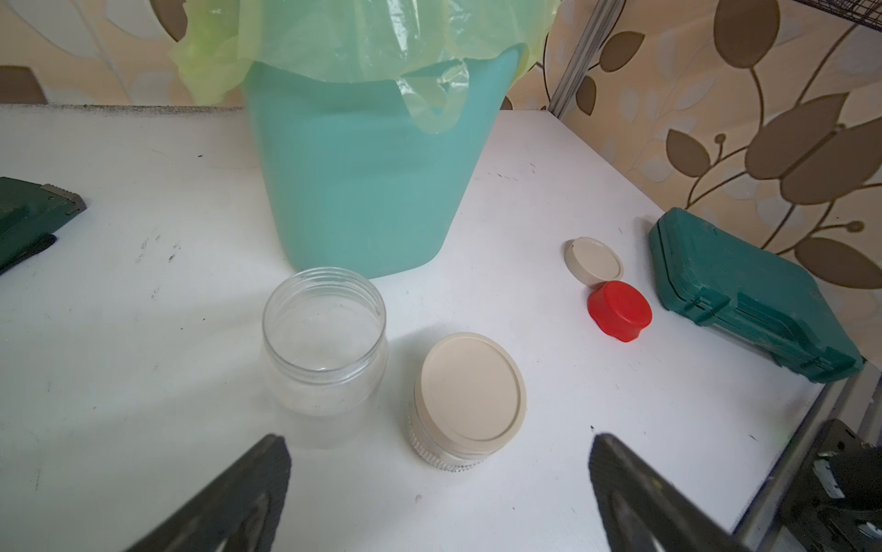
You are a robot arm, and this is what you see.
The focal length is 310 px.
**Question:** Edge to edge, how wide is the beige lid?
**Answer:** My estimate is 8.0 centimetres.

